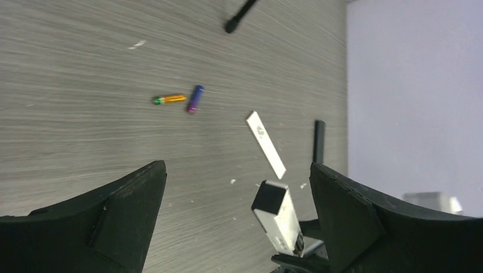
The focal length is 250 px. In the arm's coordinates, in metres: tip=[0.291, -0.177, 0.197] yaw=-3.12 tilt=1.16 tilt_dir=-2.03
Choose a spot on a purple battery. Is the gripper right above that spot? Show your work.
Purple battery: at (196, 94)
Where the gripper would land: (118, 162)
Error right in the image ≈ 0.098 m
Error up in the image ≈ 0.094 m
Image right, in the arm's axes = (cos(yaw), sin(yaw)) = (cos(-3.12), sin(-3.12)) = (-1.000, -0.022)
Image up, in the arm's axes = (-sin(yaw), cos(yaw)) = (0.022, -1.000)
Move = error right * image right + error up * image up = 0.098 * (-1.000, -0.022) + 0.094 * (0.022, -1.000) = (-0.096, -0.096) m
Target = tip + move = (0.291, -0.177) + (-0.096, -0.096) = (0.195, -0.273) m
Length of the move = sqrt((-0.096)^2 + (-0.096)^2) = 0.136 m
Lined up (within 0.02 m)? 0.136 >= 0.02, so no
